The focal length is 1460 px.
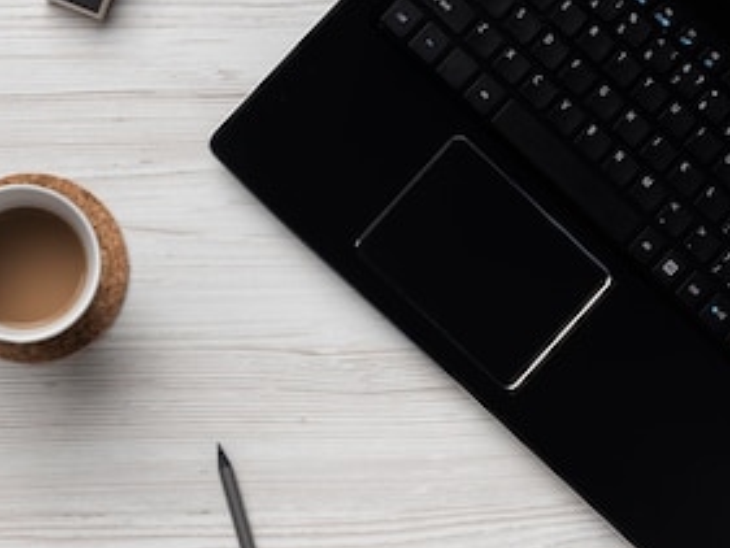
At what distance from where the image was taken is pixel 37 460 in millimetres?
800

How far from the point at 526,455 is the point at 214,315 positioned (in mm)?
190

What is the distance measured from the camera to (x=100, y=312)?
75 centimetres

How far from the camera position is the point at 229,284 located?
812 mm

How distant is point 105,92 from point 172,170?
6cm

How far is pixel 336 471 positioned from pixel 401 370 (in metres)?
0.07

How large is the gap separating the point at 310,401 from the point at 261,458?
1.6 inches

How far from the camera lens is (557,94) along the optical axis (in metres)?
0.81

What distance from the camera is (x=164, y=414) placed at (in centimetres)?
80

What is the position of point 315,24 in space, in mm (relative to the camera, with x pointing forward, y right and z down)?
(821, -28, -140)

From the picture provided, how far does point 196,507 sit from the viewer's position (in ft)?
2.62

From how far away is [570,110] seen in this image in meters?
0.81

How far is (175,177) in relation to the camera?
812 mm

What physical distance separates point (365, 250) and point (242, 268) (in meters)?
0.07

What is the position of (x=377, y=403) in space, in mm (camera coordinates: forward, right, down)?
(811, 7, 72)

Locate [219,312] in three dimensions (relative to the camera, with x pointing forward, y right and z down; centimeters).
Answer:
(81, -8, 2)

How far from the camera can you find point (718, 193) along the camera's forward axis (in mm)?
810

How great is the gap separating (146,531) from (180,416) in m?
0.06
